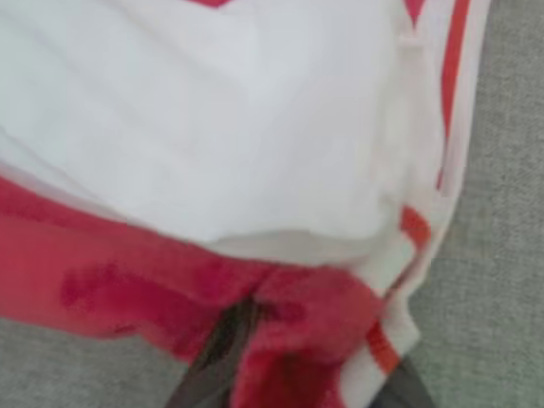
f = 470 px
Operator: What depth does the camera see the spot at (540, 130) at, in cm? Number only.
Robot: 12.5
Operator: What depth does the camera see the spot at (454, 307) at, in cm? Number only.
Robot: 11.0
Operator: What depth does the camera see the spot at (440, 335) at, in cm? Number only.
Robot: 10.8
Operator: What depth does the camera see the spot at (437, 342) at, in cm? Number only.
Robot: 10.7
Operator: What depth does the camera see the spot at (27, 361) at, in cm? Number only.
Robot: 10.9
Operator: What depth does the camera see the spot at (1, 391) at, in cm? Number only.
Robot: 10.8
